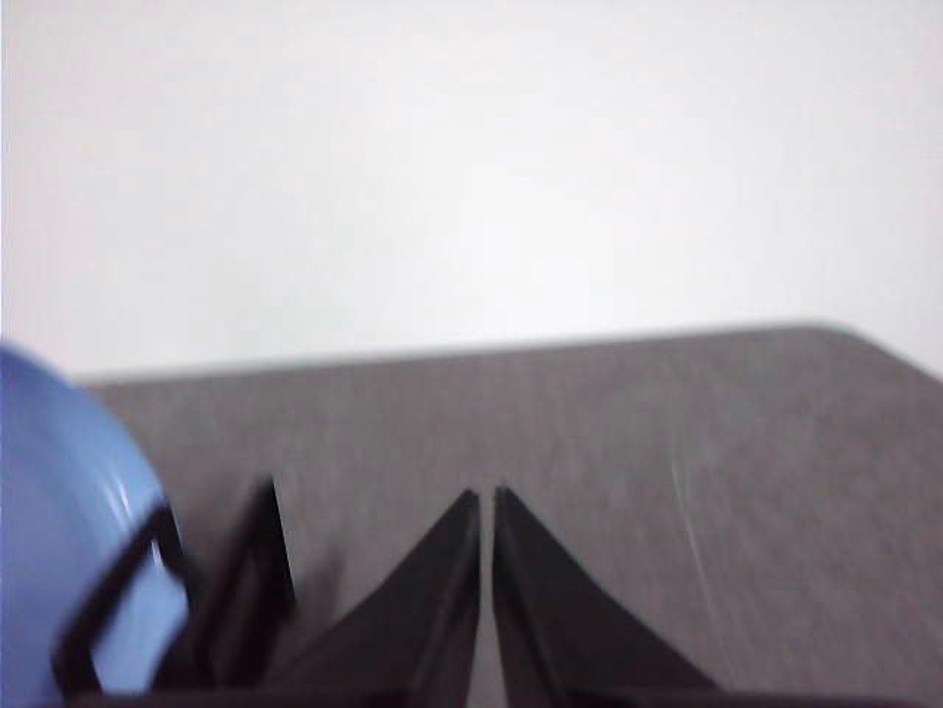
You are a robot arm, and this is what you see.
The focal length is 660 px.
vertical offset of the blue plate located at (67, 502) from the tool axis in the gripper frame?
Down by 124 mm.
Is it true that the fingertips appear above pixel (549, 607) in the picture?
Yes.
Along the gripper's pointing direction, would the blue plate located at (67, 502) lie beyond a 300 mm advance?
No.
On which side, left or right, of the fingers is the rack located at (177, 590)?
Left.
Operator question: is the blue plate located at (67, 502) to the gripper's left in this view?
Yes.
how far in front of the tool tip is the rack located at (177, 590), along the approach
169 mm.
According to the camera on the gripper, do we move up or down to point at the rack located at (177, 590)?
Down.
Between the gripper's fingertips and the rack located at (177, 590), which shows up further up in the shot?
The gripper's fingertips.
